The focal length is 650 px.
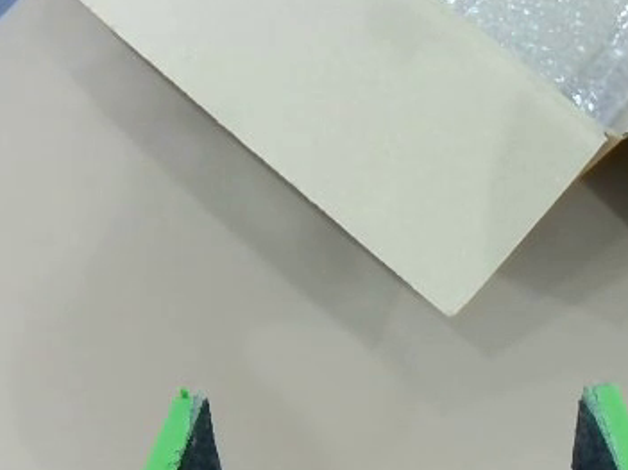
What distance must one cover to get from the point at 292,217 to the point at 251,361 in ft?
0.311

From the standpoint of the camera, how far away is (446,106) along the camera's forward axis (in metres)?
0.329

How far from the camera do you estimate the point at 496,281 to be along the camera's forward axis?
1.297ft

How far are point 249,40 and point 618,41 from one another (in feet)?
0.828

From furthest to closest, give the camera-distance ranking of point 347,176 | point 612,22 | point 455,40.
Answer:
point 612,22 → point 347,176 → point 455,40

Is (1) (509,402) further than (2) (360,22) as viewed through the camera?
Yes

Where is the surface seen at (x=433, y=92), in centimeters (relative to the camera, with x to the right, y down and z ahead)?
(6.2, -7.5, 33.0)

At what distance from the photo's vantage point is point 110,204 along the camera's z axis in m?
0.422

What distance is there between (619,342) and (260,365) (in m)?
0.230

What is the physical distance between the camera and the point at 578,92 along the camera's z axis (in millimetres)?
396

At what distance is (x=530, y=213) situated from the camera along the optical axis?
32.1 centimetres

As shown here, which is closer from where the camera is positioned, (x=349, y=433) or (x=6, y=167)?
(x=349, y=433)

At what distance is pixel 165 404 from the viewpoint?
39.5cm

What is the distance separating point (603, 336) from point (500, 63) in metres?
0.192

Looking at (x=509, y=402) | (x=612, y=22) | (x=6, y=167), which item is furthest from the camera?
(x=6, y=167)

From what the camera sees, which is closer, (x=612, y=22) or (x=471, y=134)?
(x=471, y=134)

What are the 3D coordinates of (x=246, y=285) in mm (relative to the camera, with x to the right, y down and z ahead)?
(-43, 31, 406)

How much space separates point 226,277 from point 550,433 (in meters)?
0.227

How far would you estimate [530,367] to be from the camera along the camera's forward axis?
0.384 m

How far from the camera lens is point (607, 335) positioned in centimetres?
38.4

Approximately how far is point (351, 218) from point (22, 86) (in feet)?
0.901

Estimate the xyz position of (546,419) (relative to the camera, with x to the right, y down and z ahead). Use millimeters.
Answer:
(144, 116, 377)

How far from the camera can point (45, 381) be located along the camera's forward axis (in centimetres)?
40.3
